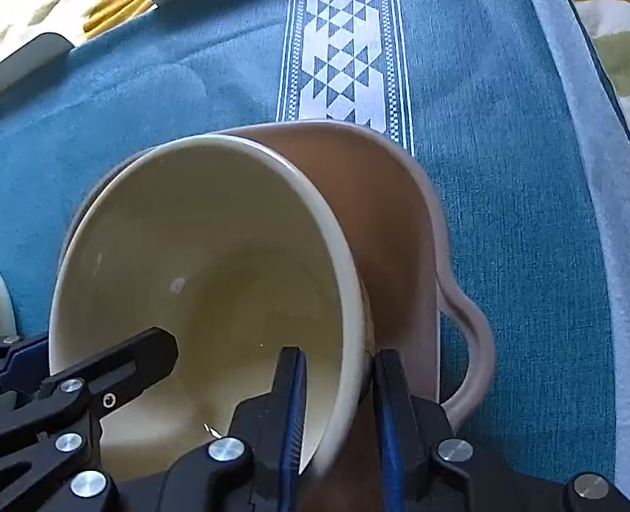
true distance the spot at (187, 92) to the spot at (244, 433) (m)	0.231
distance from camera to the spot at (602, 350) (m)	0.137
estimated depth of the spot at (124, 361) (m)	0.122
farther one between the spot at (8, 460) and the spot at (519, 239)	spot at (519, 239)
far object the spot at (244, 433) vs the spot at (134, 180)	spot at (134, 180)
